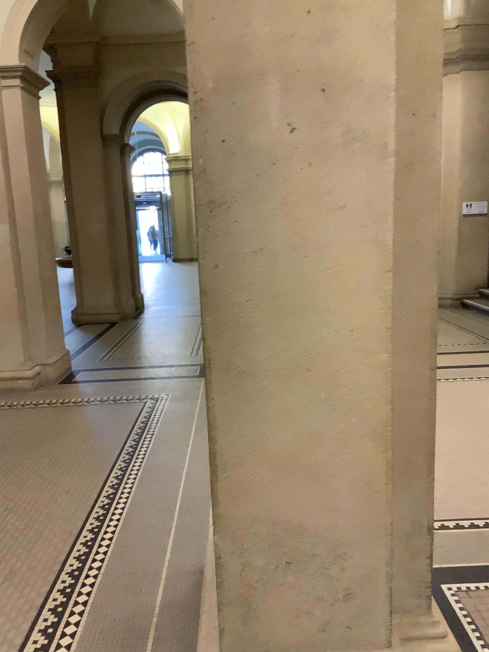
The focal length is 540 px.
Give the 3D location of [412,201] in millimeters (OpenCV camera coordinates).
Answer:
(503, -349, 1613)

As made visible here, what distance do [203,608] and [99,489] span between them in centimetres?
184

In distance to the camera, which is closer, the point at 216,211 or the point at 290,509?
the point at 216,211

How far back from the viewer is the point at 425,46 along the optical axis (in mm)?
1532

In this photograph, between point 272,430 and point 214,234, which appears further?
point 272,430

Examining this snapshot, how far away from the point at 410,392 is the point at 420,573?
0.64 m

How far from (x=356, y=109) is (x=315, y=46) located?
190 mm

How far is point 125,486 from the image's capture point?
134 inches

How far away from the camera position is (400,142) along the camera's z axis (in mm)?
1544

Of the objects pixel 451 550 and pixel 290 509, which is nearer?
pixel 290 509

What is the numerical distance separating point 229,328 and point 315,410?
346 millimetres

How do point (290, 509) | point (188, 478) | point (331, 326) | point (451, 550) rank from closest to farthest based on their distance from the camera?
1. point (331, 326)
2. point (290, 509)
3. point (451, 550)
4. point (188, 478)

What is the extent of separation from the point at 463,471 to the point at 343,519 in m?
2.10

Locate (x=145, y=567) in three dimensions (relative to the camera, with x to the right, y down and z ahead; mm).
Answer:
(-468, 1188, 2588)

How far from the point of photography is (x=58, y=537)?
9.41ft

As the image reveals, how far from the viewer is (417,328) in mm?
1715

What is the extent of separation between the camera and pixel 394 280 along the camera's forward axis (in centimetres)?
163

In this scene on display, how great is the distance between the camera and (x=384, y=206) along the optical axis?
1462 millimetres

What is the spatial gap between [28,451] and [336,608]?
118 inches

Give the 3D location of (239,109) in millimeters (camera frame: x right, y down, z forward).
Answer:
(-10, -547, 1420)

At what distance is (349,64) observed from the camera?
1397 mm

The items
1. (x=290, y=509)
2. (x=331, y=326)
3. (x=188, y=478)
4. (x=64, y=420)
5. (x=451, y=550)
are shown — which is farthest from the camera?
(x=64, y=420)

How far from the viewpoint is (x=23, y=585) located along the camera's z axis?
2479 mm
